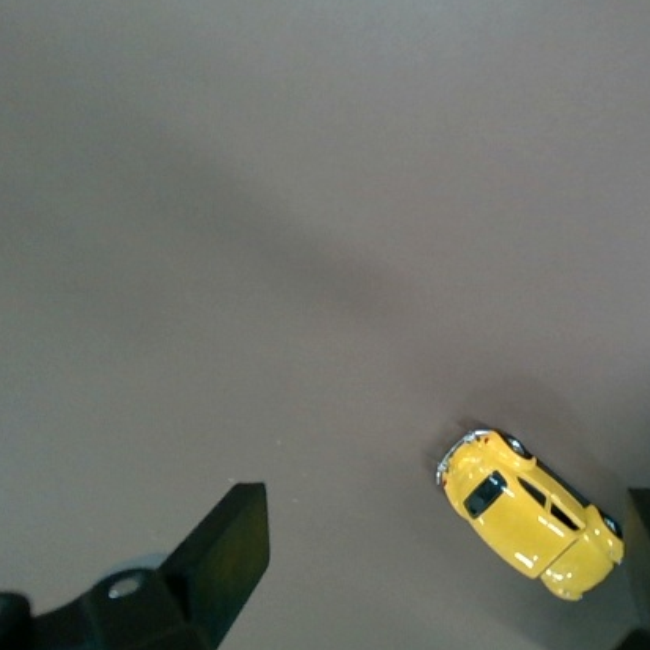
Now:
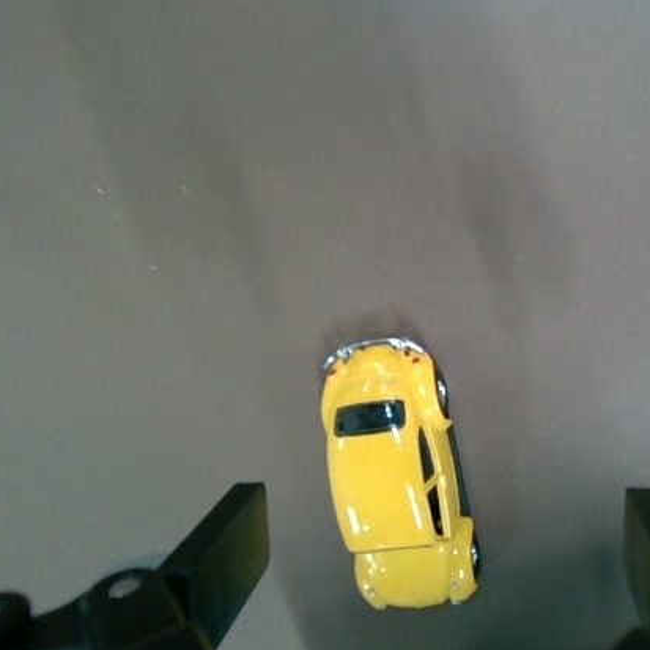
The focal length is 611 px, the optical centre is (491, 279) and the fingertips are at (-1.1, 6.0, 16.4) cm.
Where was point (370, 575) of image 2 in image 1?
[557, 582]
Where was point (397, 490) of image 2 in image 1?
[533, 523]
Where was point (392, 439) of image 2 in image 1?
[508, 496]
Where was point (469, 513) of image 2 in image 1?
[589, 502]
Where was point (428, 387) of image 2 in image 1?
[505, 450]
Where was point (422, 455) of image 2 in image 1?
[531, 492]
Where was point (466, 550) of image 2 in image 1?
[602, 525]
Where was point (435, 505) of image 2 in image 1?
[561, 515]
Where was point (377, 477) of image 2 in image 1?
[516, 524]
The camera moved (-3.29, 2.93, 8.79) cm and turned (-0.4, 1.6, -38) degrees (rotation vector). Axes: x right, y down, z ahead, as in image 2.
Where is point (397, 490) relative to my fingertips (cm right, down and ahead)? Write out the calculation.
In image 1: (533, 523)
Lens distortion: small
Corrected for the turn = (533, 523) rotated by (0.4, -1.6, 38) degrees = (359, 488)
Shift in x = 359 − 397 = -38 px
Pixels from centre = 359 − 491 = -132 px
Depth = (focal length × move right − pixels from centre × move ahead) ÷ shift = (611 × (-3.29) − (-132) × 8.79) ÷ (-38) = (-2010.19 − (-1160.28)) ÷ (-38) = -849.91 ÷ (-38) = 22.4 cm
Right of the camera = (x − centre x) × depth ÷ focal length = (397 − 491) × 22.4 ÷ 611 = -3.4 cm
Down from the camera = (y − centre y) × depth ÷ focal length = (490 − 279) × 22.4 ÷ 611 = 7.7 cm
From the fingertips = (right, down, depth) − fingertips = (-3.4, 7.7, 22.4) − (-1.1, 6.0, 16.4) = (-2.3, 1.7, 6.0) cm
Between the fingers? no
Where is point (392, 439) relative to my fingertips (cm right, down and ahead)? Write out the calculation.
In image 1: (508, 496)
Lens distortion: small
Corrected for the turn = (508, 496) rotated by (0.4, -1.6, 38) degrees = (356, 451)
Shift in x = 356 − 392 = -36 px
Pixels from centre = 356 − 491 = -135 px
Depth = (focal length × move right − pixels from centre × move ahead) ÷ shift = (611 × (-3.29) − (-135) × 8.79) ÷ (-36) = (-2010.19 − (-1186.65)) ÷ (-36) = -823.54 ÷ (-36) = 22.9 cm
Right of the camera = (x − centre x) × depth ÷ focal length = (392 − 491) × 22.9 ÷ 611 = -3.7 cm
Down from the camera = (y − centre y) × depth ÷ focal length = (439 − 279) × 22.9 ÷ 611 = 6.0 cm
From the fingertips = (right, down, depth) − fingertips = (-3.7, 6.0, 22.9) − (-1.1, 6.0, 16.4) = (-2.6, 0.0, 6.5) cm
Between the fingers? no
